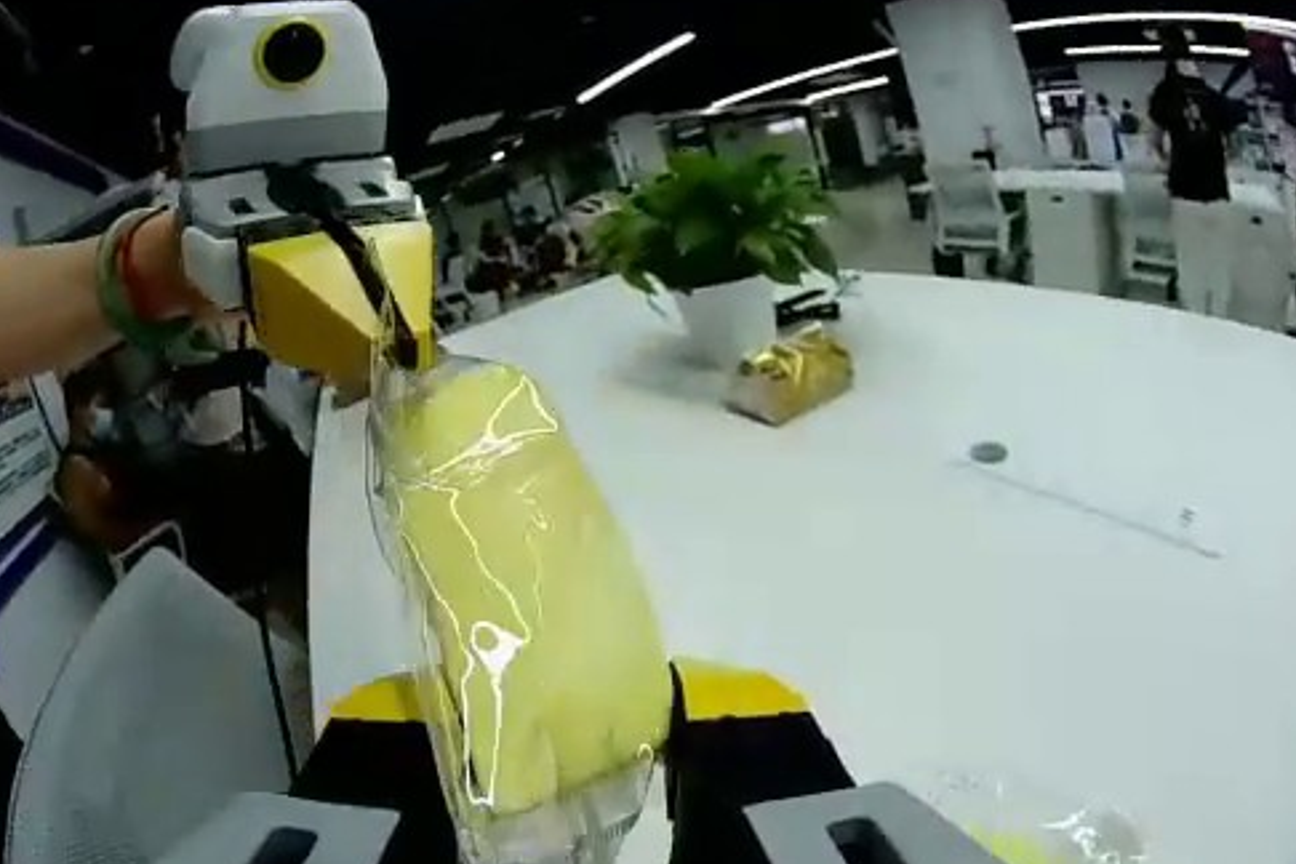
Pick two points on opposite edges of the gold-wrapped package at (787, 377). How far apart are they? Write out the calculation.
Physical size ≈ 8.4 cm
Edges: (770, 344), (804, 411)
Size in the image = sqrt((804 - 770)^2 + (411 - 344)^2) = 75 px
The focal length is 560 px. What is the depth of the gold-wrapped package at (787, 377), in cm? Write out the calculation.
Distance from the camera = focal length * physical size / size in the image = 560 * 8.4 / 75 = 62.7 cm
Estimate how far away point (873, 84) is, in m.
3.963
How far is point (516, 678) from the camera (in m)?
0.079
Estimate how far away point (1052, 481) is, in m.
0.340
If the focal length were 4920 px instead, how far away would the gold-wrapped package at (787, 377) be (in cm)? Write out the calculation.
Distance from the camera = focal length * physical size / size in the image = 4920 * 8.4 / 75 = 551.0 cm
